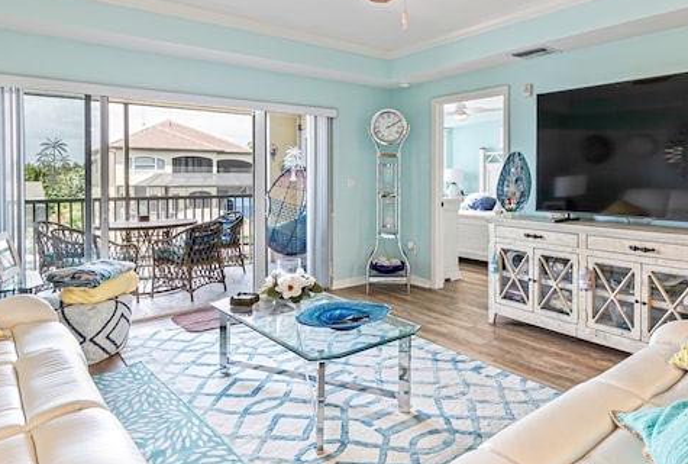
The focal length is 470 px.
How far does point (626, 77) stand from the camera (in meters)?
3.35

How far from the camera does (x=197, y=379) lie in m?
2.93

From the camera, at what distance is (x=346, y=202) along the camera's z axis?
5231mm

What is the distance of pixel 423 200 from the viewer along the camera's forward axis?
5.16 m

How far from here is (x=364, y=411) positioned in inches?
98.7

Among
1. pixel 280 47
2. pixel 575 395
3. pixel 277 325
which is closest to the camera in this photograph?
pixel 575 395

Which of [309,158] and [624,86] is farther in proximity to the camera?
[309,158]

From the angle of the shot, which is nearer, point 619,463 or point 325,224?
point 619,463

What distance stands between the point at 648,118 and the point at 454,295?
97.7 inches

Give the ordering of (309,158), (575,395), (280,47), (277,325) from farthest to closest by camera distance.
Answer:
(309,158) → (280,47) → (277,325) → (575,395)

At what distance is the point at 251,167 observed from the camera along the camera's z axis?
4894 mm

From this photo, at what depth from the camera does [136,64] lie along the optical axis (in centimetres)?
381

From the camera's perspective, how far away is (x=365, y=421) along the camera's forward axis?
7.89 ft

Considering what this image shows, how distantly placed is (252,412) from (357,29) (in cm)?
316

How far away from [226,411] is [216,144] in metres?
3.26

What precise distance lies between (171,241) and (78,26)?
218 cm

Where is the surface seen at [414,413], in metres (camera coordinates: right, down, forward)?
(0.37, 0.94, 2.45)

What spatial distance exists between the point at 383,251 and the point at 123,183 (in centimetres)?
290

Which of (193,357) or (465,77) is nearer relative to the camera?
(193,357)

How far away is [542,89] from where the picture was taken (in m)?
3.89

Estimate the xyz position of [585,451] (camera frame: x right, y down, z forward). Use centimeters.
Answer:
(66, 60, 128)

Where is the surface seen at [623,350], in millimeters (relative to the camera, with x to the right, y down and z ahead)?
(1887, 792, 3103)

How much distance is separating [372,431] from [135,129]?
378cm
